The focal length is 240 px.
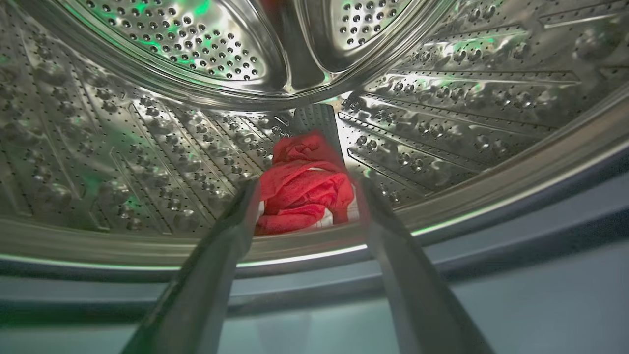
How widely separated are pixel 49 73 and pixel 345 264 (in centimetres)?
33.2

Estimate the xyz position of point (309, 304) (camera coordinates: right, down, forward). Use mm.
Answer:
(-3, 89, 157)

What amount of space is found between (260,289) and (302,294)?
0.097 ft

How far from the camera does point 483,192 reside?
14.5cm

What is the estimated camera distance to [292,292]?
162 mm

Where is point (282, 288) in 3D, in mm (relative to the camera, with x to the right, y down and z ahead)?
(-22, 82, 164)

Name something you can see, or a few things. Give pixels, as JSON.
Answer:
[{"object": "crumpled red-and-white fabric garment", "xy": [304, 197]}]

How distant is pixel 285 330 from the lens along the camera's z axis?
0.150 meters

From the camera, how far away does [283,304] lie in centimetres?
15.9

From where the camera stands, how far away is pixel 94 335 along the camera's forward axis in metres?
0.120

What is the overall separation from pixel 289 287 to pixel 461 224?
0.387 ft

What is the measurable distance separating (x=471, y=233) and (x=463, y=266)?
0.064 ft

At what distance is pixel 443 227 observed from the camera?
0.487ft

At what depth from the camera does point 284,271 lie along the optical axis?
16.8 centimetres

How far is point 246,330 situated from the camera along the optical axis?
14.9 cm
